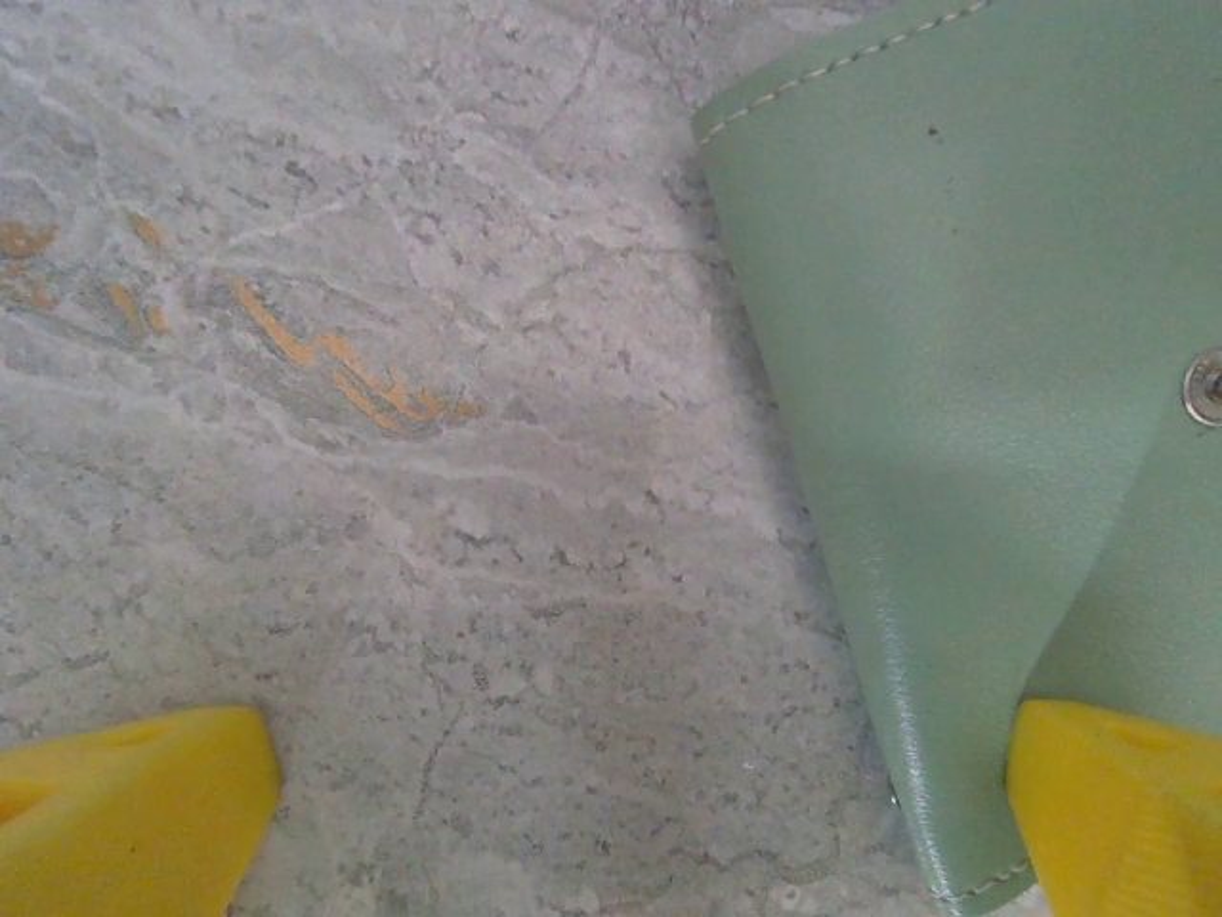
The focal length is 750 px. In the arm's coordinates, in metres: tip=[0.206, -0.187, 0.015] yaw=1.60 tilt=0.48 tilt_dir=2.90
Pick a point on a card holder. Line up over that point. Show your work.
Card holder: at (974, 344)
Where the gripper would land: (626, 729)
Offset right in the image ≈ 0.035 m
Offset up in the image ≈ 0.047 m
Image right, in the arm's axes = (cos(yaw), sin(yaw)) = (cos(1.60), sin(1.60)) = (-0.029, 1.000)
Image up, in the arm's axes = (-sin(yaw), cos(yaw)) = (-1.000, -0.029)
Move = offset right * image right + offset up * image up = 0.035 * (-0.029, 1.000) + 0.047 * (-1.000, -0.029) = (-0.048, 0.034) m
Goal = tip + move = (0.206, -0.187) + (-0.048, 0.034) = (0.158, -0.153) m
Length of the move = sqrt((-0.048)^2 + 0.034^2) = 0.059 m
Lined up already (within 0.02 m)? 0.059 >= 0.02, so no
